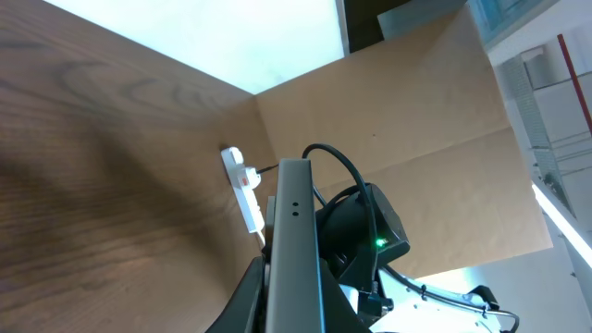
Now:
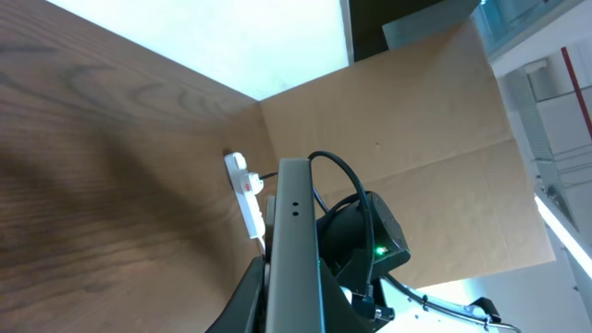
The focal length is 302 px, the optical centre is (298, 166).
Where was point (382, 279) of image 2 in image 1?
[381, 271]
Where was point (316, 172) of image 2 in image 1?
[314, 168]
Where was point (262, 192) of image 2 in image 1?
[259, 186]
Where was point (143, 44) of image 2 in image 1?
[135, 39]
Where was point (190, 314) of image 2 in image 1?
[190, 310]
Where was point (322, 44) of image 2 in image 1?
[317, 36]
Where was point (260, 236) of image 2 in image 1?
[259, 230]
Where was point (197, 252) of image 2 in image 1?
[196, 247]
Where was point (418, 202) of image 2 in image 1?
[416, 192]
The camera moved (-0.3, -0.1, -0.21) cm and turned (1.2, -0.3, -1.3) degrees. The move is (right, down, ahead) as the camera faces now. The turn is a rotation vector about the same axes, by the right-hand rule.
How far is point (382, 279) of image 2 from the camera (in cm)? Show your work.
In image 1: (381, 271)
Lens distortion: small
Without the rotation = (381, 271) rotated by (-1.2, 0.3, 1.3) degrees = (381, 280)
Disparity in x = 381 − 382 = -1 px, too small to triangulate
Estimated depth ≈ 33.6 cm
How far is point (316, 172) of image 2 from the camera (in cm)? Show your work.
In image 1: (314, 168)
Lens distortion: small
Without the rotation = (314, 168) rotated by (-1.2, 0.3, 1.3) degrees = (315, 175)
Disparity in y = 175 − 172 = 3 px, too small to triangulate
Estimated depth ≈ 110.5 cm
